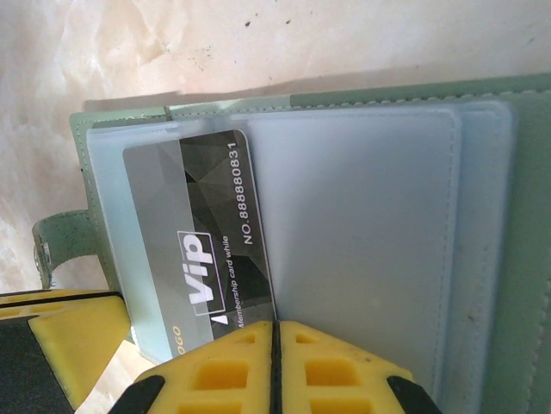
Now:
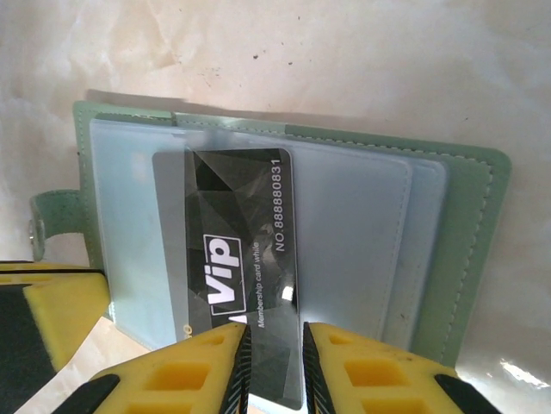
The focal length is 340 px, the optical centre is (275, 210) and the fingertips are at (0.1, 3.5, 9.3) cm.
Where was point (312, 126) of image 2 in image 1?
[323, 91]
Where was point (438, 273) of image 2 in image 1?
[515, 255]
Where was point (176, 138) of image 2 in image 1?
[169, 133]
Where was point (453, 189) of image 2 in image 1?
[524, 137]
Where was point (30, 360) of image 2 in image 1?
[44, 399]
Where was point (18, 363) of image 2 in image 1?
[31, 403]
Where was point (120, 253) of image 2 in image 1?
[132, 271]
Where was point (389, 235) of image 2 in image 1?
[438, 212]
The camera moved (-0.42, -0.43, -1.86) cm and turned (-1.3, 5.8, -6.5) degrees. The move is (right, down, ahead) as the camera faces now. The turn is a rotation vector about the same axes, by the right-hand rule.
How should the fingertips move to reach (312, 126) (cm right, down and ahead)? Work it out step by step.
Match in image 1: (323, 91)
Lens distortion: small
Without the rotation = (323, 91) rotated by (1.3, -5.8, 6.5) degrees = (302, 88)
Parallax in y = 88 - 126 = -38 px
Pixels from centre = 88 - 210 = -122 px
Depth = (focal length * move down - pixels from centre * move ahead) / parallax = (340 * (-0.43) - (-122) * (-1.86)) / (-38) = (-146.2 - 226.92) / (-38) = -373.12 / (-38) = 9.8 cm
Right of the camera = (x - centre x) * depth / focal length = (312 - 275) * 9.8 / 340 = 1.1 cm
Down from the camera = (y - centre y) * depth / focal length = (126 - 210) * 9.8 / 340 = -2.4 cm
Offset = (right, down, depth) - fingertips = (1.1, -2.4, 9.8) - (0.1, 3.5, 9.3) = (1.0, -5.9, 0.5) cm
Would the fingertips close on that exact spot? no
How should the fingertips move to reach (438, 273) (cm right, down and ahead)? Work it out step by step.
Match in image 1: (515, 255)
Lens distortion: small
Without the rotation = (515, 255) rotated by (1.3, -5.8, 6.5) degrees = (460, 268)
Parallax in x = 460 - 438 = 22 px
Pixels from centre = 460 - 275 = 185 px
Depth = (focal length * move right - pixels from centre * move ahead) / parallax = (340 * (-0.42) - 185 * (-1.86)) / 22 = (-142.8 - (-344.1)) / 22 = 201.3 / 22 = 9.2 cm
Right of the camera = (x - centre x) * depth / focal length = (438 - 275) * 9.2 / 340 = 4.4 cm
Down from the camera = (y - centre y) * depth / focal length = (273 - 210) * 9.2 / 340 = 1.7 cm
Offset = (right, down, depth) - fingertips = (4.4, 1.7, 9.2) - (0.1, 3.5, 9.3) = (4.3, -1.8, -0.1) cm
Would the fingertips close on that exact spot? maybe
